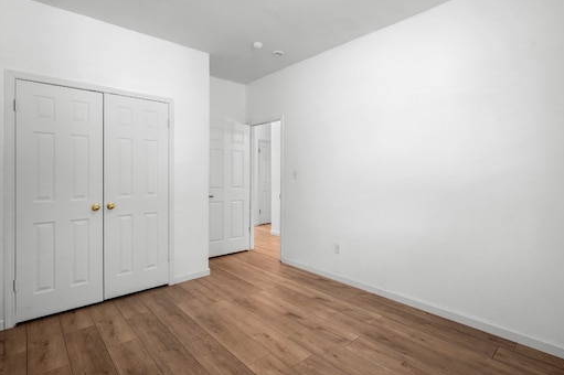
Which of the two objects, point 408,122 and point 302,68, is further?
point 302,68

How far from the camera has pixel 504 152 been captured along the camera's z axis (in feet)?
7.37

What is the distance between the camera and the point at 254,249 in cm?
519

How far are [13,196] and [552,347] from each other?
14.7 feet

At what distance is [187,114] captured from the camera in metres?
3.66

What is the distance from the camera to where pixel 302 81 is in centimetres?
397

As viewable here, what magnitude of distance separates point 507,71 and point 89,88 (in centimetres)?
377

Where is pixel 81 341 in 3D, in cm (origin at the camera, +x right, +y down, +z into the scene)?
(-158, 122, 238)

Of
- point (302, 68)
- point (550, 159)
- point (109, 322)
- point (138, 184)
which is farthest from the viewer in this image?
point (302, 68)

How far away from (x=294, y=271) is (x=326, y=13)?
309 centimetres

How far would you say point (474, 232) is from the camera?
242 cm

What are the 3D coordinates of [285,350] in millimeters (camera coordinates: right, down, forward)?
(33, 1227, 2179)

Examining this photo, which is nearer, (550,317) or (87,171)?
(550,317)

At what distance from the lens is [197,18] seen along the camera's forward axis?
9.68ft

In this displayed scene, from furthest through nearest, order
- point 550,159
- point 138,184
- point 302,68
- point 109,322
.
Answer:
1. point 302,68
2. point 138,184
3. point 109,322
4. point 550,159

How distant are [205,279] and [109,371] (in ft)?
5.61

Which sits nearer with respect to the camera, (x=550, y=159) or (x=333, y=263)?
(x=550, y=159)

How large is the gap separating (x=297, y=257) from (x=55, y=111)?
10.4 ft

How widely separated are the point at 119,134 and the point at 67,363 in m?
2.09

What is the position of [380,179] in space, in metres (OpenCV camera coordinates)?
(1.09, -0.09, 3.12)

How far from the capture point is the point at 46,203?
2781 mm

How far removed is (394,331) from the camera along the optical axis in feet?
7.86

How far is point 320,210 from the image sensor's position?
12.5ft
